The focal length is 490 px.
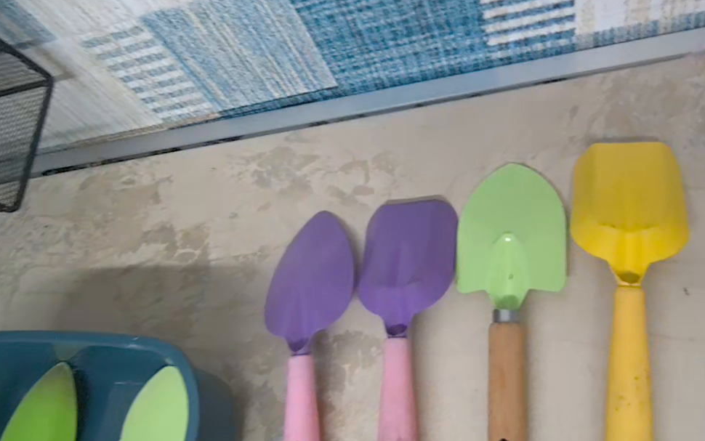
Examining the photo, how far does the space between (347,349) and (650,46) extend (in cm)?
31.4

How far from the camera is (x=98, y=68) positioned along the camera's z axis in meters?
0.486

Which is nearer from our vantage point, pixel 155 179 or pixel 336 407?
pixel 336 407

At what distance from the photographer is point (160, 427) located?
0.349 m

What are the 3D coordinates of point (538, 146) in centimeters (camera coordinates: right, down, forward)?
(13.8, -5.1, 34.6)

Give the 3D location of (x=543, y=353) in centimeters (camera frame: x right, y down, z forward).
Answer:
(12.0, 7.7, 29.1)

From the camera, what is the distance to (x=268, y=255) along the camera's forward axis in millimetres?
405

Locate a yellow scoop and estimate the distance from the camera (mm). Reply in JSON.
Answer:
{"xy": [627, 200], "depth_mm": 282}

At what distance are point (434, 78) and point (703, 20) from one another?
21.3 cm

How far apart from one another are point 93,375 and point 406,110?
32.0cm

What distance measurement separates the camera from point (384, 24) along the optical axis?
0.397 metres

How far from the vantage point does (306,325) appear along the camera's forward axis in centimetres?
33.7

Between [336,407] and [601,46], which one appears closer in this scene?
[336,407]

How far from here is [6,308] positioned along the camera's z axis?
1.659 ft

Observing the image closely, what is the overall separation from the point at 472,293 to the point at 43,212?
1.495 feet

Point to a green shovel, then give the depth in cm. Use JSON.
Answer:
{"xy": [511, 236], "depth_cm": 31.3}

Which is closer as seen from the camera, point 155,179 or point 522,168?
point 522,168

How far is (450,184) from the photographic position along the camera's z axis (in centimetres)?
36.3

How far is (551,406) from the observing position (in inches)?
10.94
